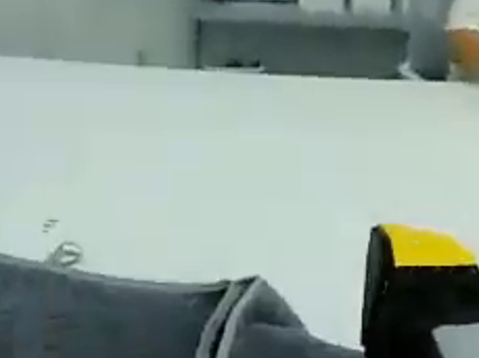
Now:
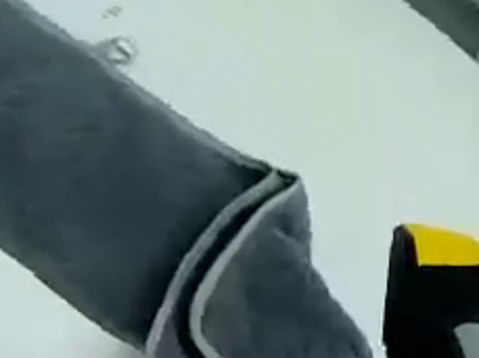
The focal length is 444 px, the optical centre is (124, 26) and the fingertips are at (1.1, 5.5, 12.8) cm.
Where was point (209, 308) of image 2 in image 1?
out of view
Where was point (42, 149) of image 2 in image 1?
[40, 352]
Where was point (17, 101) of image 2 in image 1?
[4, 324]
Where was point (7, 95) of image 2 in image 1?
out of view
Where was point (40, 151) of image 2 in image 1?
[39, 355]
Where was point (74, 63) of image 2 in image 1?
[36, 279]
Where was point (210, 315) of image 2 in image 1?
out of view
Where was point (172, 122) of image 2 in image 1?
[137, 288]
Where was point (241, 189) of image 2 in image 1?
[212, 309]
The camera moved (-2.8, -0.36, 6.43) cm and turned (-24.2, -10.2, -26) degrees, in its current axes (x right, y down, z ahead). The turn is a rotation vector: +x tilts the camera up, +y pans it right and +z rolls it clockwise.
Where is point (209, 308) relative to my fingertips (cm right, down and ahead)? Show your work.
Match in image 1: out of view, so can't triangulate
Estimated depth ~ 20.9 cm
Right of the camera ~ 4.8 cm
Down from the camera ~ 15.8 cm
From the fingertips = (right, down, depth) - fingertips = (4.8, 15.8, 20.9) - (1.1, 5.5, 12.8) = (3.7, 10.3, 8.1) cm
Between the fingers? no
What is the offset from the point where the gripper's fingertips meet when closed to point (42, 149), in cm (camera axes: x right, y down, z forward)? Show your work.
Match in image 1: (40, 352)
Lens distortion: too large to triangulate
Estimated depth ~ 27.8 cm
Right of the camera ~ -5.3 cm
Down from the camera ~ 8.0 cm
From the fingertips = (right, down, depth) - fingertips = (-5.3, 8.0, 27.8) - (1.1, 5.5, 12.8) = (-6.4, 2.5, 15.0) cm
Between the fingers? no
